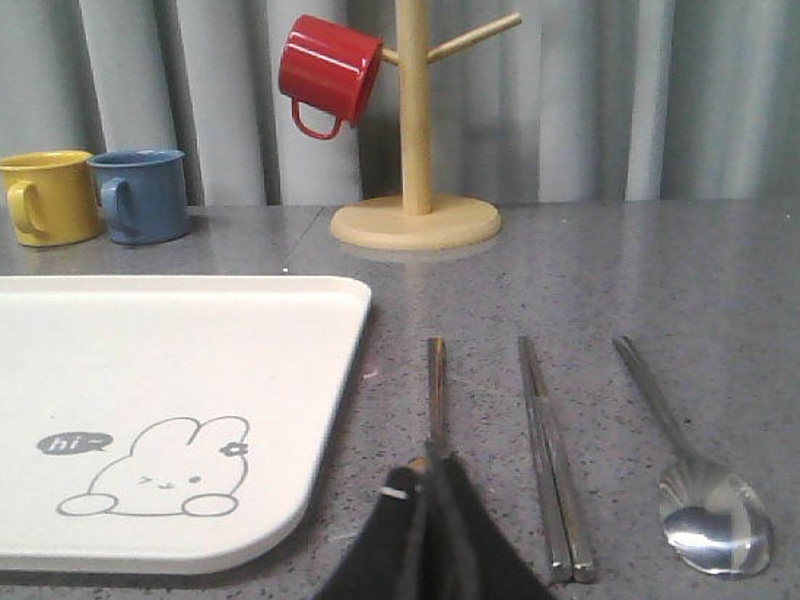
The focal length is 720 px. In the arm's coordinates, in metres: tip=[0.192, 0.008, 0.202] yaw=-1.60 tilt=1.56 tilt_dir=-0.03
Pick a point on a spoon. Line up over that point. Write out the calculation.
Spoon: at (704, 516)
Where the gripper would land: below the image
Gap right in the image ≈ 0.095 m
Gap up in the image ≈ 0.120 m
Image right, in the arm's axes = (cos(yaw), sin(yaw)) = (cos(-1.60), sin(-1.60)) = (-0.029, -1.000)
Image up, in the arm's axes = (-sin(yaw), cos(yaw)) = (1.000, -0.029)
Move = gap right × image right + gap up × image up = 0.095 × (-0.029, -1.000) + 0.120 × (1.000, -0.029) = (0.117, -0.098) m
Target = tip + move = (0.192, 0.008) + (0.117, -0.098) = (0.309, -0.090) m
Distance to move = √(0.117² + (-0.098)²) = 0.153 m
Lined up before moving (within 0.02 m)? 0.153 ≥ 0.02, so no
